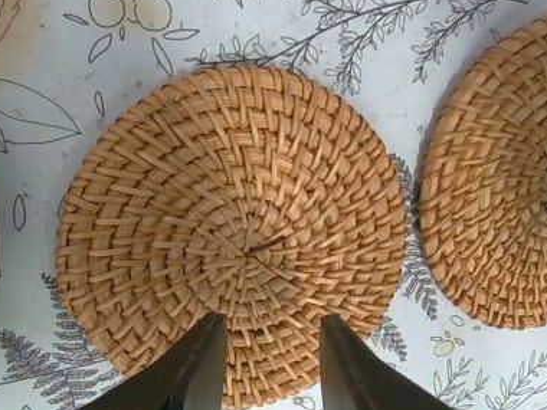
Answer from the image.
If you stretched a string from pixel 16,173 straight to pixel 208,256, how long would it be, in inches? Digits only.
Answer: 2.0
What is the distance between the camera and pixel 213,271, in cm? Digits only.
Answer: 15.3
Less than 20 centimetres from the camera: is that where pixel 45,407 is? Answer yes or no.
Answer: yes
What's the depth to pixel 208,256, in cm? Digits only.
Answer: 15.2
